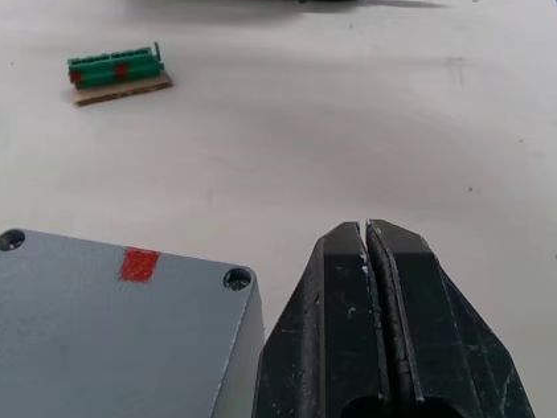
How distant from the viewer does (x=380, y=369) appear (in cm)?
6.1

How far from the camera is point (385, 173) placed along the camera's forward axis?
0.797 feet

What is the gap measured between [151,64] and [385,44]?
139mm

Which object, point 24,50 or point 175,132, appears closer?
point 175,132

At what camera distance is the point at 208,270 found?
0.143 meters

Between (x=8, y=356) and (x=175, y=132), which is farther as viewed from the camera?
(x=175, y=132)

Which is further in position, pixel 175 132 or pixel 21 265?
pixel 175 132

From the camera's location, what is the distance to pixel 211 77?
29.3cm

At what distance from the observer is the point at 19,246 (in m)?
0.151

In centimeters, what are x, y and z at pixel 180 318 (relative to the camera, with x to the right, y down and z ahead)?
(-2.4, 2.7, 13.4)

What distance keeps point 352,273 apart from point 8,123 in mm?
252

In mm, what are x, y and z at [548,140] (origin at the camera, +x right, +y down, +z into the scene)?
(138, -35, 256)

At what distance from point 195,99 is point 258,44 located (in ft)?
0.200

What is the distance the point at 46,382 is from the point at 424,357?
0.097 m

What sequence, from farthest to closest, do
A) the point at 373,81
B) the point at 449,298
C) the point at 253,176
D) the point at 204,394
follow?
the point at 373,81
the point at 253,176
the point at 204,394
the point at 449,298

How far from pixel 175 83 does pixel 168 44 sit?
0.132 feet

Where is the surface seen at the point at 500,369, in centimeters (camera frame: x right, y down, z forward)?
(2.6, 1.9, 6.0)

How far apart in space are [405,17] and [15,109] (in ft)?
0.787

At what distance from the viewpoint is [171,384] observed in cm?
12.2

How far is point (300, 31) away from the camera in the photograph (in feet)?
1.058

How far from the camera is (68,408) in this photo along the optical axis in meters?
0.120

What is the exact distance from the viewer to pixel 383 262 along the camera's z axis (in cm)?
7.6

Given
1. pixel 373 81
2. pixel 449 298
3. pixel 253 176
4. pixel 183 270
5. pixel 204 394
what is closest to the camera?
pixel 449 298
